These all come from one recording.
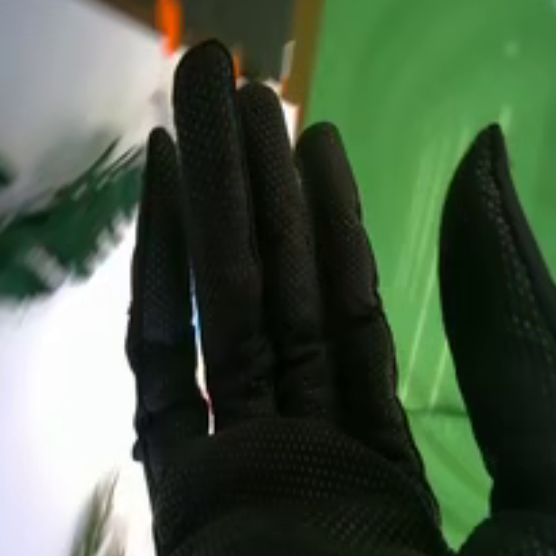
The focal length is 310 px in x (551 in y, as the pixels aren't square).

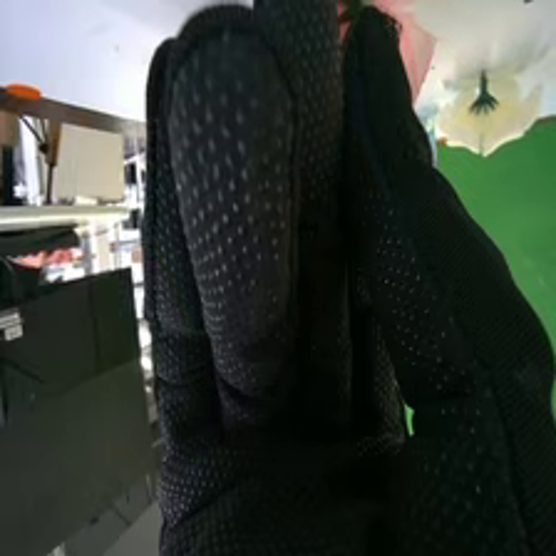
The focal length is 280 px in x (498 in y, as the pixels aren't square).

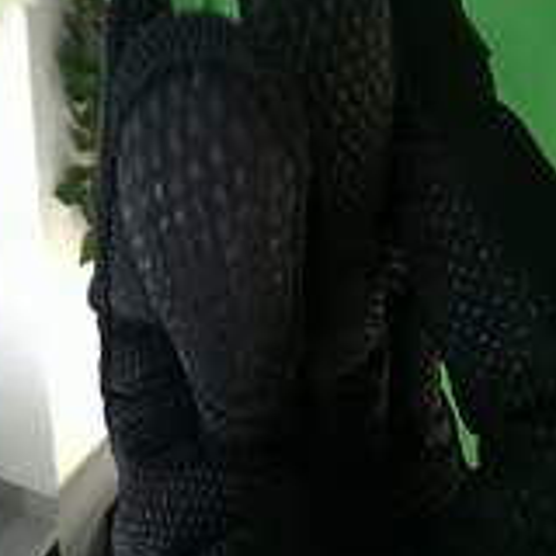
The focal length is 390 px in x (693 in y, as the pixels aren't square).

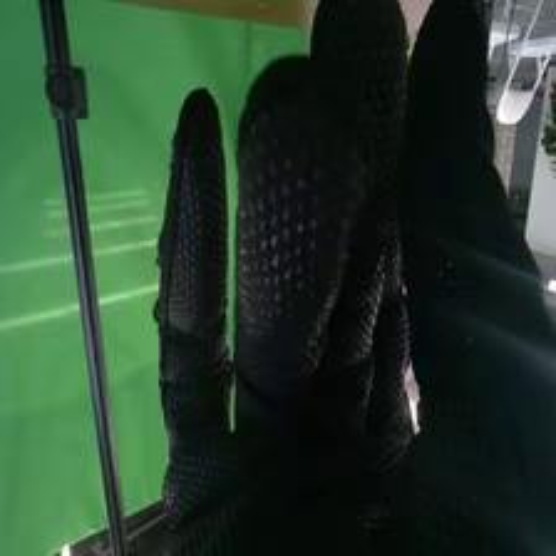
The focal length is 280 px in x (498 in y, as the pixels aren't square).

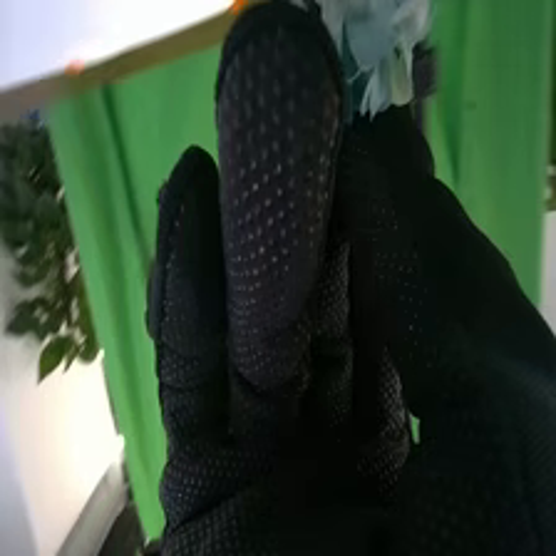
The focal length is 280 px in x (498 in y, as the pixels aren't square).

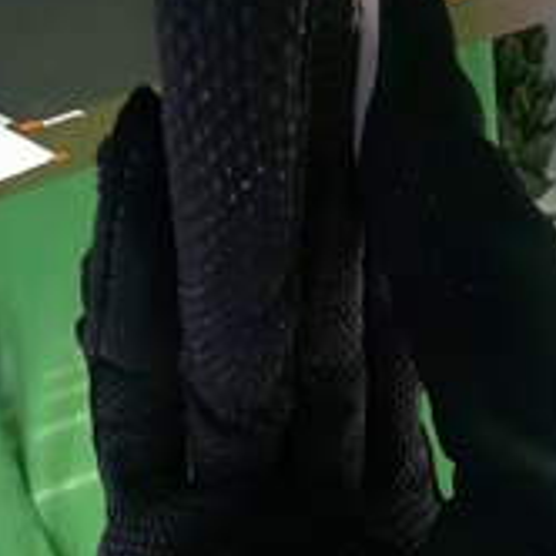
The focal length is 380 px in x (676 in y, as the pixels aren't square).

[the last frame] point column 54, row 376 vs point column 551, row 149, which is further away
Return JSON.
{"answer": "point column 551, row 149"}
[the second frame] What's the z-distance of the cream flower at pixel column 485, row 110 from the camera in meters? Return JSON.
{"answer_m": 0.16}
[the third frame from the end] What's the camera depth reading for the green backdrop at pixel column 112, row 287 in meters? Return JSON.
{"answer_m": 1.07}
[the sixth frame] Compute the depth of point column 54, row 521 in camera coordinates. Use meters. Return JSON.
{"answer_m": 1.16}
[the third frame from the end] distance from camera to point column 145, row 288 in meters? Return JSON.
{"answer_m": 1.14}
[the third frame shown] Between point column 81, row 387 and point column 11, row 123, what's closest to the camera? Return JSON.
{"answer": "point column 11, row 123"}
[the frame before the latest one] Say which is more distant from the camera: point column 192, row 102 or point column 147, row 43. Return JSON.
{"answer": "point column 192, row 102"}
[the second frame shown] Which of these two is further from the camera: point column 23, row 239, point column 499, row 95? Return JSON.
{"answer": "point column 23, row 239"}
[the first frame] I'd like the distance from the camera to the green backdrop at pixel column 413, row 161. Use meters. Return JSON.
{"answer_m": 1.22}
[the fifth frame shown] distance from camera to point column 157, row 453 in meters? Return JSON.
{"answer_m": 1.35}
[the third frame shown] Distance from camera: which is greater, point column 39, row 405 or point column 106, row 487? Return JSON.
{"answer": "point column 106, row 487"}
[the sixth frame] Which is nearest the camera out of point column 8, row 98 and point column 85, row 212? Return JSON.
{"answer": "point column 8, row 98"}
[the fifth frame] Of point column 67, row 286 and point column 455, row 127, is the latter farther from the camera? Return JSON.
{"answer": false}
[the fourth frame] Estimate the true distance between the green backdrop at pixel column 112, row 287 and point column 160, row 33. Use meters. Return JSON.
{"answer_m": 0.56}
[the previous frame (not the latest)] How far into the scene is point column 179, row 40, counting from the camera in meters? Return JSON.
{"answer_m": 0.27}
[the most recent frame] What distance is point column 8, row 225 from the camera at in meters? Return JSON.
{"answer_m": 1.13}
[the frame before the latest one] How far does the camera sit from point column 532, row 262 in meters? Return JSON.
{"answer_m": 1.09}
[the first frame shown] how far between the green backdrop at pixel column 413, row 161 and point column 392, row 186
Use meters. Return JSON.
{"answer_m": 0.10}
